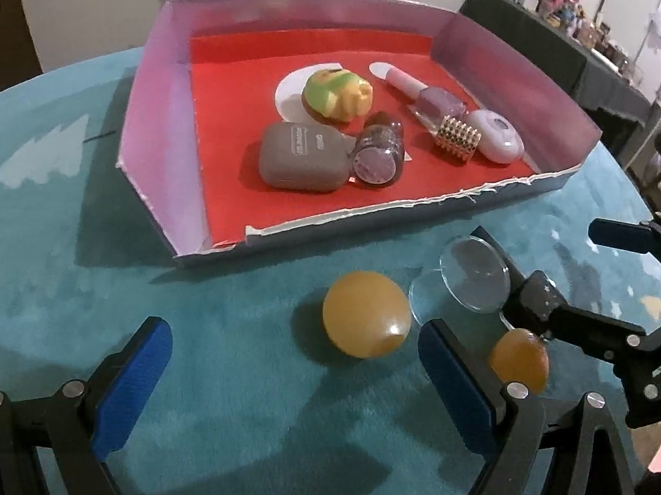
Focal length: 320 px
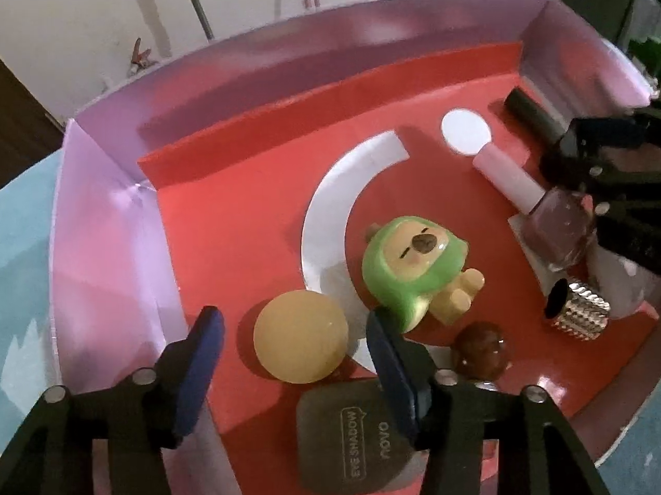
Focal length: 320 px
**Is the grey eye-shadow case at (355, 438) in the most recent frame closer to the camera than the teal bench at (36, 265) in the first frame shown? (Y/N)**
Y

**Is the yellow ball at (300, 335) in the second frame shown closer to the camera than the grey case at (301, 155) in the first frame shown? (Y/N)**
Y

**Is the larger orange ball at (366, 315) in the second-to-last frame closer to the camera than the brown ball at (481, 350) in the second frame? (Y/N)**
N

